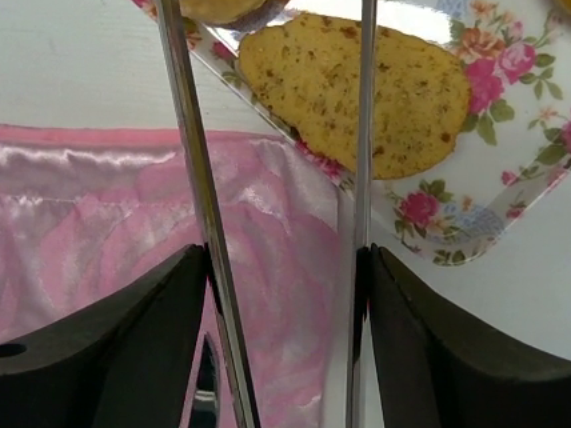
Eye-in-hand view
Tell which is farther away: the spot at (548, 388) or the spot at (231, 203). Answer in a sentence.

The spot at (231, 203) sits farther back.

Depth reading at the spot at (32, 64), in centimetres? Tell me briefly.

25.8 centimetres, roughly.

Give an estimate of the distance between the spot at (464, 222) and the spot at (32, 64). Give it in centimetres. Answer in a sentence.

They're about 22.3 centimetres apart.

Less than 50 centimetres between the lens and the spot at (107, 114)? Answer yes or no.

Yes

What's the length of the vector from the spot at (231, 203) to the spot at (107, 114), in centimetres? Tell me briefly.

Straight line: 7.6 centimetres.

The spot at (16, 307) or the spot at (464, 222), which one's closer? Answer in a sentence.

It looks like the spot at (464, 222) is nearer.

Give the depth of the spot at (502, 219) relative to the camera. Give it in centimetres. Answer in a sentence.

It's 23.2 centimetres away.

